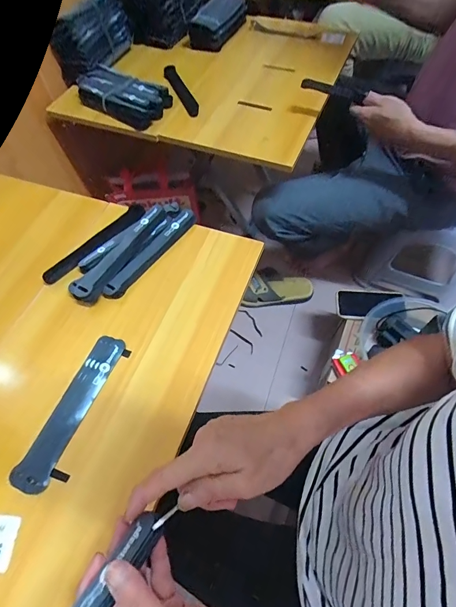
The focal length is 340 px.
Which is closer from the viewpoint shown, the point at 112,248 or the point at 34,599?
the point at 34,599

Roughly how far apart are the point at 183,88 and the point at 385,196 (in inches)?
20.87

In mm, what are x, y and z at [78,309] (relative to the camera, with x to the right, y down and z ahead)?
(-226, 10, 516)

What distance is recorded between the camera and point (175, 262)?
53.4 cm

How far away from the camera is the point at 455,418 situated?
235mm

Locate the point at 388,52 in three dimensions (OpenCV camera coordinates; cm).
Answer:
(51.5, -80.7, 110.0)

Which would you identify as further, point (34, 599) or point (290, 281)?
point (290, 281)

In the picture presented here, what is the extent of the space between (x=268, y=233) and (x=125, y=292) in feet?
1.364

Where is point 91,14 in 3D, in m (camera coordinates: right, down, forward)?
(-0.301, -0.637, 0.749)

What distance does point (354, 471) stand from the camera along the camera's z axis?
363 millimetres

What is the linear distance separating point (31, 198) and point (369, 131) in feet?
2.224

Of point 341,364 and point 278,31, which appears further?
point 278,31

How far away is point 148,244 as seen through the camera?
0.553 metres

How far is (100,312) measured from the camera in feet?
1.676

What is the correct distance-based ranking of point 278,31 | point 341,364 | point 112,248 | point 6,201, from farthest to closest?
point 278,31
point 341,364
point 6,201
point 112,248

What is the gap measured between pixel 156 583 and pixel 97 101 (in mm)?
857

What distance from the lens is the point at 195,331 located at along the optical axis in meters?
0.478

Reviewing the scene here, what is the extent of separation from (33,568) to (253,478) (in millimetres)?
285

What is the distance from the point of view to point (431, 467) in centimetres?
23.0

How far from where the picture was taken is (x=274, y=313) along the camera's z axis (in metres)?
1.044

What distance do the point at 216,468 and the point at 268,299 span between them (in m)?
0.820

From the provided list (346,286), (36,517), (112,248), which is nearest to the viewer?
(36,517)

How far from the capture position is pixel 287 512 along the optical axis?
1.679ft
